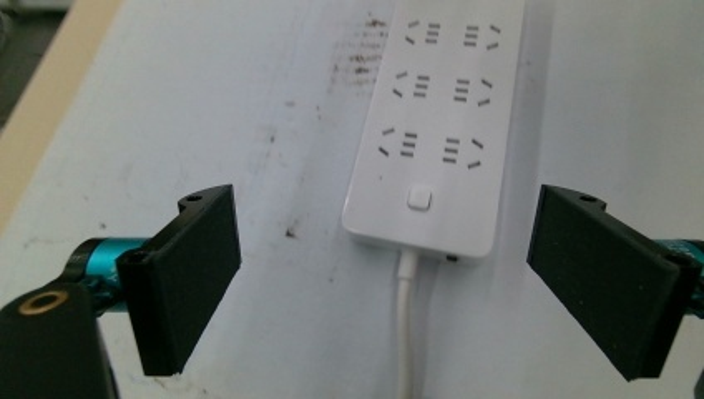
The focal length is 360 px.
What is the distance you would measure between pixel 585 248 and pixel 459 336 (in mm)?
140

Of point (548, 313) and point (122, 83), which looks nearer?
point (548, 313)

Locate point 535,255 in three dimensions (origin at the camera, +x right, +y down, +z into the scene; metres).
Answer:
(0.056, 0.017, 0.109)

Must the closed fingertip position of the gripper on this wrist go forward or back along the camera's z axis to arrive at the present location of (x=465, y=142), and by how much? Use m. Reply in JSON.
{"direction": "forward", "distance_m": 0.100}

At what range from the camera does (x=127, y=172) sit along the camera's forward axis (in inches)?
11.34

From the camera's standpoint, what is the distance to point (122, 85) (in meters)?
0.319

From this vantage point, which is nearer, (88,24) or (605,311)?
(605,311)

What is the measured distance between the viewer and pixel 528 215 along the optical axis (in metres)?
0.221

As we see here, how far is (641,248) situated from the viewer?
0.228ft

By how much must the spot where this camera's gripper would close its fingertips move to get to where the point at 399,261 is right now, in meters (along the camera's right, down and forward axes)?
(0.020, 0.031, 0.112)

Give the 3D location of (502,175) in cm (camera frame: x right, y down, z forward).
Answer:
(8.5, -1.4, 20.4)

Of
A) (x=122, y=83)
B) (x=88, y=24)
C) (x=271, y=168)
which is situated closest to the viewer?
(x=271, y=168)

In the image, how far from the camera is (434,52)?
237mm

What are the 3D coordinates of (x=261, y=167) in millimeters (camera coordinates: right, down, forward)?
(-67, -24, 266)

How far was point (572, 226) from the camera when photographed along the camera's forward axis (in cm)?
8.9

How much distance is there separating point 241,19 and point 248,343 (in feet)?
0.880

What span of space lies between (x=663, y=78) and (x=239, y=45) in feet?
1.027

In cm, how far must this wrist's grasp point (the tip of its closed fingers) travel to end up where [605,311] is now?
6.0

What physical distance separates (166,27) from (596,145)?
36.6cm

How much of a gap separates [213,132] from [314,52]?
103mm

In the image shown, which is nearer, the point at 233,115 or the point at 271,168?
the point at 271,168

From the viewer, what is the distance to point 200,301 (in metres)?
0.082

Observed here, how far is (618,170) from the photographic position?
220 mm

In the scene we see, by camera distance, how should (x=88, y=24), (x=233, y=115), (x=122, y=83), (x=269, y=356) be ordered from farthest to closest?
(x=88, y=24) > (x=122, y=83) > (x=233, y=115) > (x=269, y=356)

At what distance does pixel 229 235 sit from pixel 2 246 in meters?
0.310

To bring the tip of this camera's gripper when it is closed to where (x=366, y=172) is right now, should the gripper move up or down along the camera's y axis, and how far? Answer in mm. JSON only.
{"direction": "up", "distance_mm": 24}

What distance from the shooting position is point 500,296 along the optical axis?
0.209 metres
